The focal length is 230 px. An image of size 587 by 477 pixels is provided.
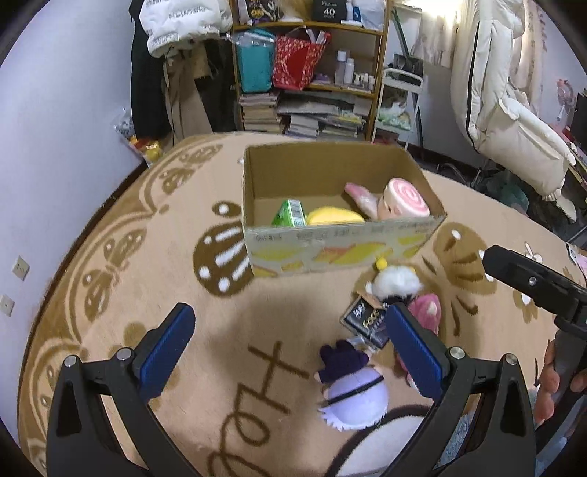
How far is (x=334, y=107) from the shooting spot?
38.93 inches

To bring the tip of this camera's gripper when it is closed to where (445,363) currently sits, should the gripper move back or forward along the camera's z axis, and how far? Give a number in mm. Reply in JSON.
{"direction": "back", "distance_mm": 73}

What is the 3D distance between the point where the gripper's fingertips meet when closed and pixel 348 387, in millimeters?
141

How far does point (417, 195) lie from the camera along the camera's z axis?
0.28 meters

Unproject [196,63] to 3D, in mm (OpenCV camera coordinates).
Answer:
(-448, -842, 767)

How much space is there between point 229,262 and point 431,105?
1.39 m

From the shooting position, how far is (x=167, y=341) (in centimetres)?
7.5

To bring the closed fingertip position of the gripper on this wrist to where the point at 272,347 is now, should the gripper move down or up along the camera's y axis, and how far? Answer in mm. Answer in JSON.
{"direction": "down", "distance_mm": 92}

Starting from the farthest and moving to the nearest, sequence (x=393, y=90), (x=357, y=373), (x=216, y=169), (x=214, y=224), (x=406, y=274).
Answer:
(x=393, y=90)
(x=216, y=169)
(x=214, y=224)
(x=406, y=274)
(x=357, y=373)

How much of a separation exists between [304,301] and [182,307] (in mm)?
204

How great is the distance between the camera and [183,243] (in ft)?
1.06

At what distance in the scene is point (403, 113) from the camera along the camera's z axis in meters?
0.90

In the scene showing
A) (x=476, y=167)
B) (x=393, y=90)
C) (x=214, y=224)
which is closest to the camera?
(x=214, y=224)

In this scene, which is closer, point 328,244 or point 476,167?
point 328,244

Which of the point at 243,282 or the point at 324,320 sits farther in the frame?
the point at 243,282

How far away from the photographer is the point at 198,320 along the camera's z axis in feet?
0.85

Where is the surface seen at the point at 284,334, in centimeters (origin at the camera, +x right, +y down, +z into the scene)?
(-0.7, 11.4, 25.6)

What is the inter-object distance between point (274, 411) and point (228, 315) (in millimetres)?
133

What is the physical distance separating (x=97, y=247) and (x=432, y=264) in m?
0.61

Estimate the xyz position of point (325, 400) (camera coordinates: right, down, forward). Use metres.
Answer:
(0.039, 0.182, 0.208)

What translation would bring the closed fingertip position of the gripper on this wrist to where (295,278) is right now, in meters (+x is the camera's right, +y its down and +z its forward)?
(0.006, 0.017, 0.170)

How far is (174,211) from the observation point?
367 mm

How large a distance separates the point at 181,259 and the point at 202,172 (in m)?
0.22

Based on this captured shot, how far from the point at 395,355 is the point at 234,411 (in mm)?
206

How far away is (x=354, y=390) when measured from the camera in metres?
0.18

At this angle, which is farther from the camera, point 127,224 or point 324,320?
point 127,224

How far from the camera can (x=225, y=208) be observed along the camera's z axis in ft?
1.20
